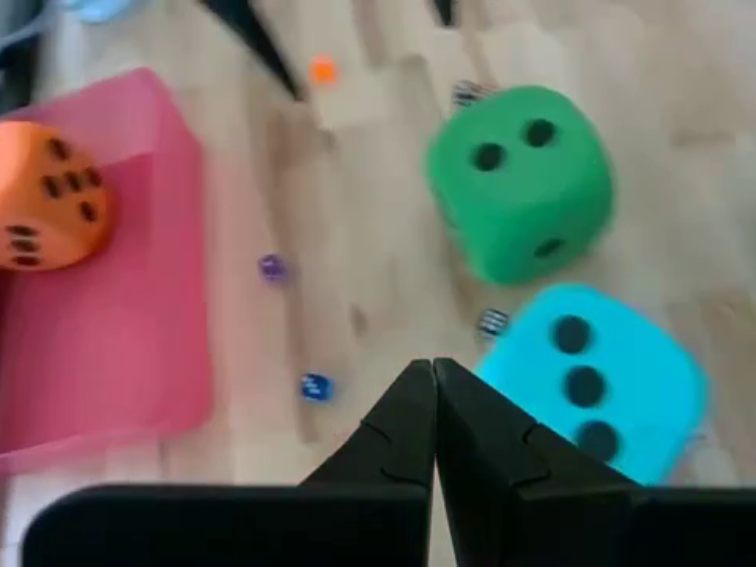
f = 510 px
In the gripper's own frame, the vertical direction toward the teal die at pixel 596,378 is down.
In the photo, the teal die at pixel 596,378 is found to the right of the gripper.
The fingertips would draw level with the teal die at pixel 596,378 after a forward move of 80 mm.
